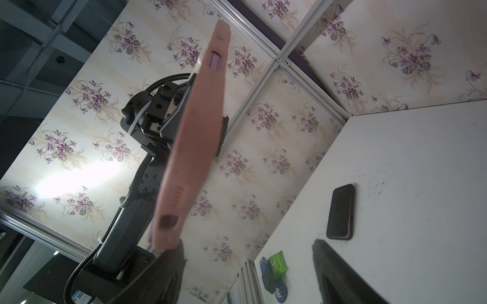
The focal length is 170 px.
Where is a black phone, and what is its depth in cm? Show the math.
Position in the image: (340, 217)
Edges: (339, 239), (342, 186)
Apparent span = √((342 − 339)² + (239 − 186)²) = 53 px
True span ≈ 14.7 cm
Depth = focal length × true span / apparent span = 170 × 14.7 / 53 = 47.2 cm
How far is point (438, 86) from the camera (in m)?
0.422
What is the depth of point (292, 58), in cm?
70.9
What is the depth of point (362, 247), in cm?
38.8
